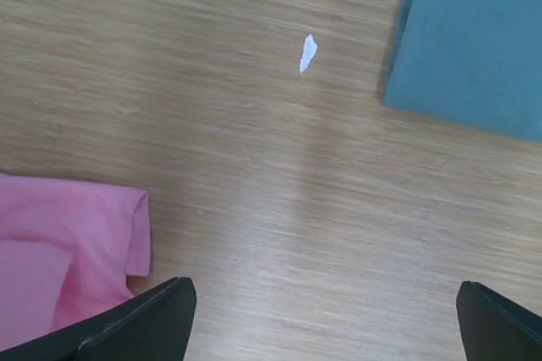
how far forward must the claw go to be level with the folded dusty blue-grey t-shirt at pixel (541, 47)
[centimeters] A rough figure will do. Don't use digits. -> twenty-three centimetres
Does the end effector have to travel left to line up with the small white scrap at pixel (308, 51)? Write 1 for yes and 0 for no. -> 1
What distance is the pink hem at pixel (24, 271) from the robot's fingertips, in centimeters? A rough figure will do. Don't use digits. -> thirty-three centimetres
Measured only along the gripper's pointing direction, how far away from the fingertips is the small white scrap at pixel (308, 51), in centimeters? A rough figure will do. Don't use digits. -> twenty-six centimetres
